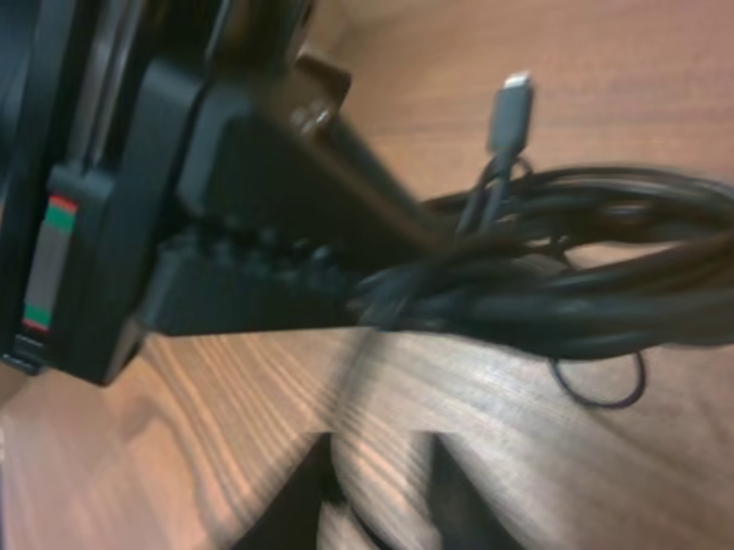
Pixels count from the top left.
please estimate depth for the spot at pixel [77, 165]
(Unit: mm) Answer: around 87 millimeters
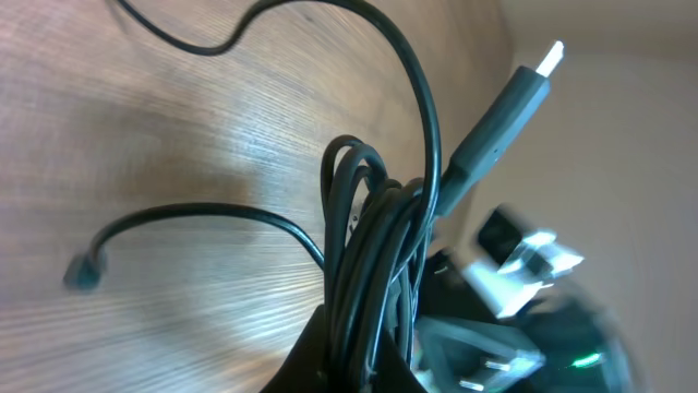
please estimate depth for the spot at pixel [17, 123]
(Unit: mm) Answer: around 173 millimeters
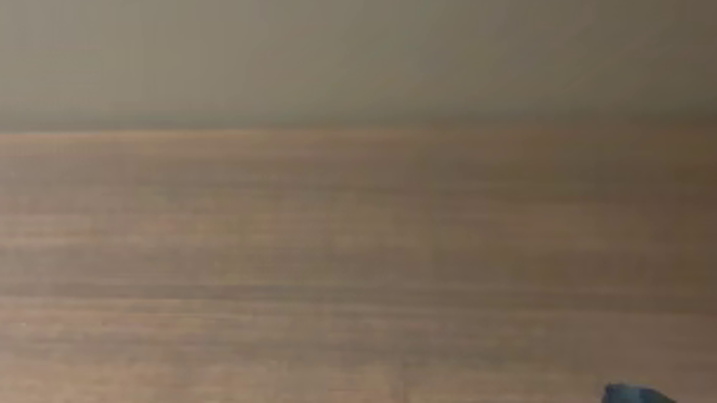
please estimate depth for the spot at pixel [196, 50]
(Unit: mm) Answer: around 605 millimeters
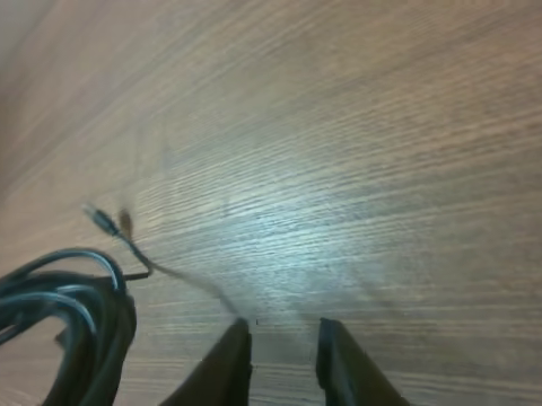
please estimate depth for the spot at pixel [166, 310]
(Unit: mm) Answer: around 244 millimeters
